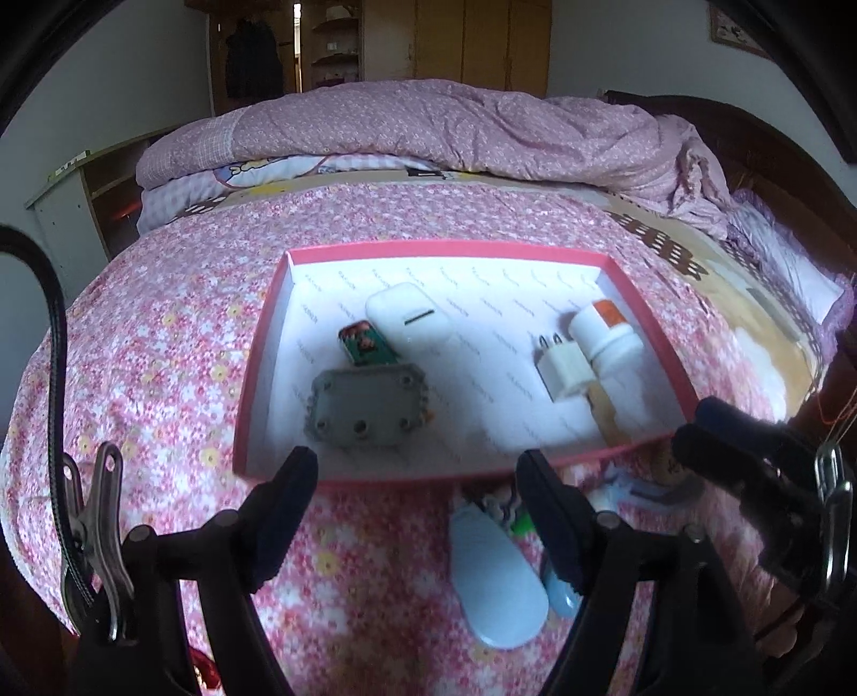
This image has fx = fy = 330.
farther from lens, the white plug adapter or the folded pink quilt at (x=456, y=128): the folded pink quilt
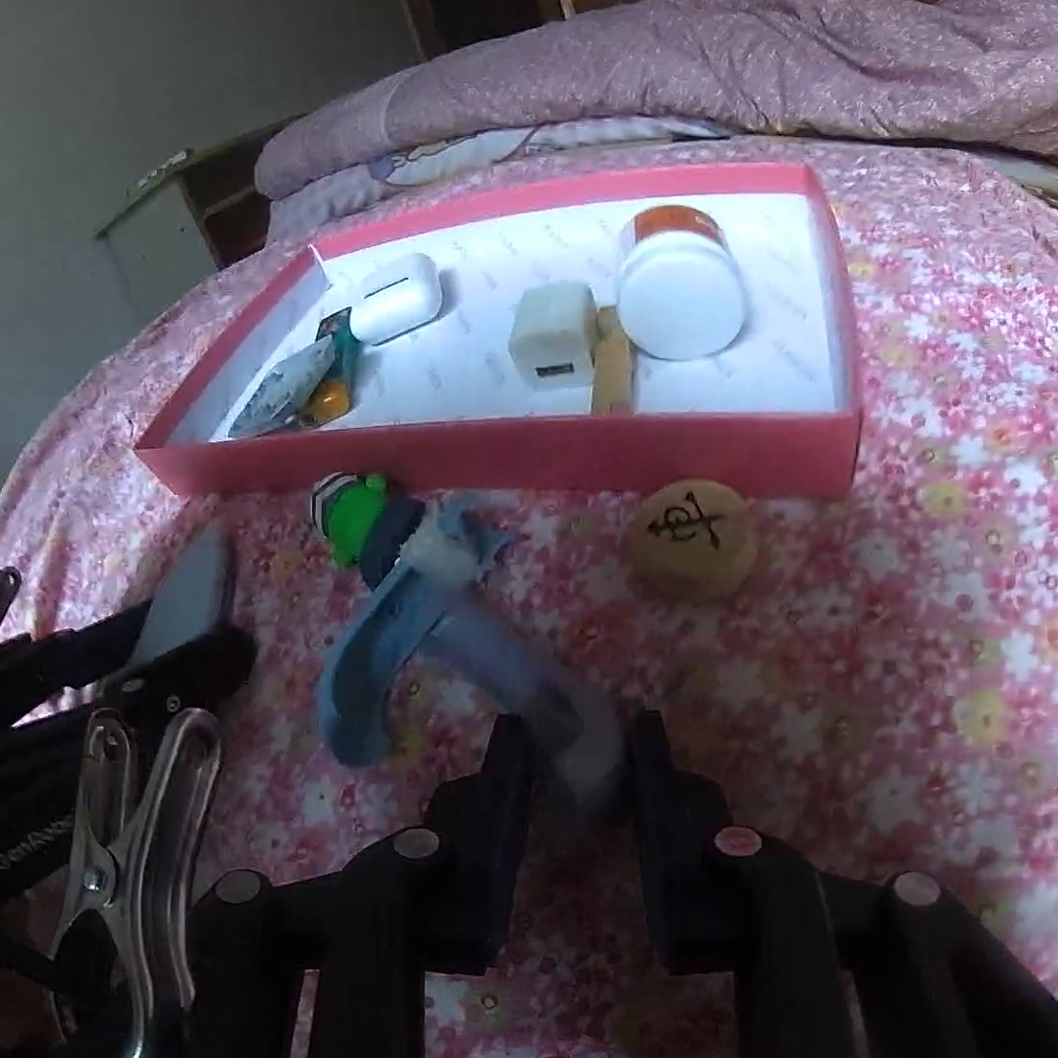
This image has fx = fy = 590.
farther from lens, the round wooden chess disc or the wooden stick: the wooden stick
